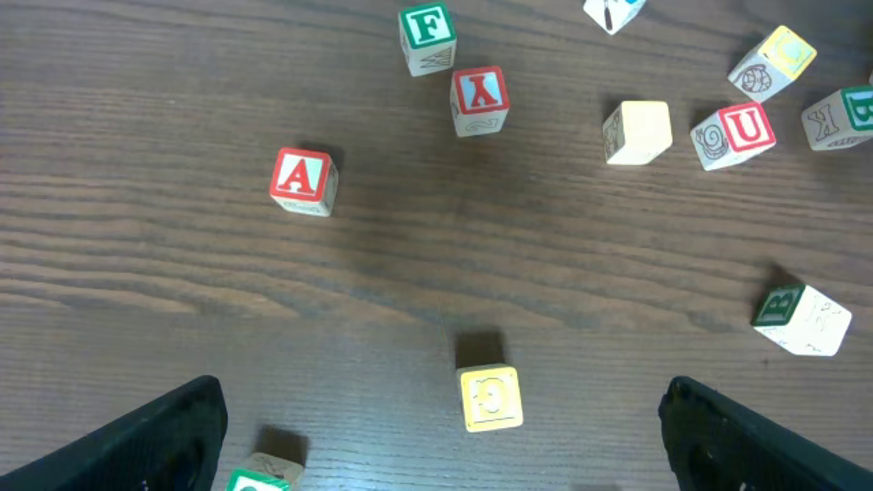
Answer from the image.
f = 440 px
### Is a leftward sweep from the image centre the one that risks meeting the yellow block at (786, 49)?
No.

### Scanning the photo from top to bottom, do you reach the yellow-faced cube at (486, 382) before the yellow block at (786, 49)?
No.

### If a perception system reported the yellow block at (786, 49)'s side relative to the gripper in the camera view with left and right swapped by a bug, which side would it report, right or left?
Left.

